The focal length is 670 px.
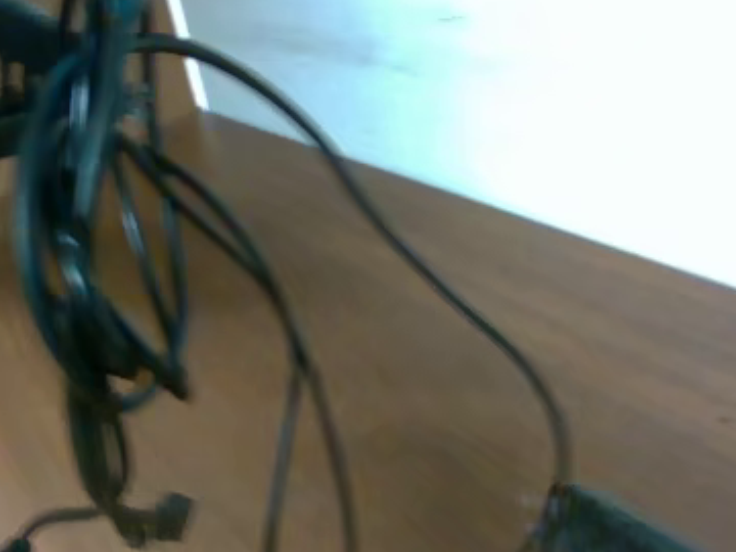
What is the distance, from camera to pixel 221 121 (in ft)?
3.131

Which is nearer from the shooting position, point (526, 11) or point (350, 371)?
point (350, 371)

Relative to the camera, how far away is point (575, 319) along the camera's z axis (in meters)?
0.508

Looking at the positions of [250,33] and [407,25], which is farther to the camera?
[250,33]

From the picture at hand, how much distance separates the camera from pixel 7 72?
14.4 centimetres

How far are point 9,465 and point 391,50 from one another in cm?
50.2

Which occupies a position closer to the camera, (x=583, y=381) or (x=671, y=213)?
(x=583, y=381)

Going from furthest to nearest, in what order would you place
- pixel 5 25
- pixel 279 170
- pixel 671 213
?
pixel 279 170 > pixel 671 213 > pixel 5 25

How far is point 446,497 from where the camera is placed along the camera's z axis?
39.1 centimetres

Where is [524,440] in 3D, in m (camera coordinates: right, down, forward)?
(0.091, 0.099, 0.421)

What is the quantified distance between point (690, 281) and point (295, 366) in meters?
0.294

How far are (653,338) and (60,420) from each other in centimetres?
42.4

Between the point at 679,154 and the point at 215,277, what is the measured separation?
0.381 m

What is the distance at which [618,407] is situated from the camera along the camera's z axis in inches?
17.18

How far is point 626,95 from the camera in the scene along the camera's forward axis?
51.3cm

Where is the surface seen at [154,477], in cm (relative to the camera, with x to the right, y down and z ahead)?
(-14.0, 13.2, 41.9)

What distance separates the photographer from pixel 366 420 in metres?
0.445

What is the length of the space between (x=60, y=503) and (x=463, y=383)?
27.8cm

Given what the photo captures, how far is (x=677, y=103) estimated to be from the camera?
19.27 inches

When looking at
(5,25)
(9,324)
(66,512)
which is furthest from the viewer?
(9,324)

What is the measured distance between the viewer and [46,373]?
519 millimetres

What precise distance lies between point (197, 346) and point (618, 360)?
1.001 feet

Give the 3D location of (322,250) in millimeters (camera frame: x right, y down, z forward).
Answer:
(-45, -24, 626)
